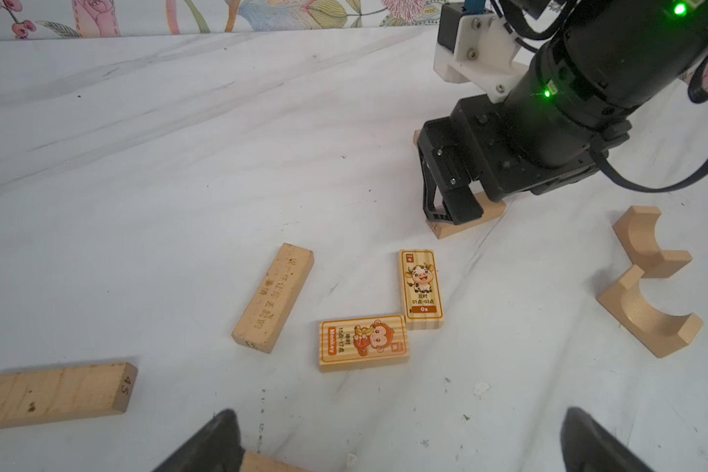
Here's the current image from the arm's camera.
> Teleop check — nudging the hand 20cm forward, would it still be short of the Monkey block at pixel 363,343?
No
> For the Monkey block at pixel 363,343, what's the left/right correction for the gripper?
My estimate is 2.4cm to the left.
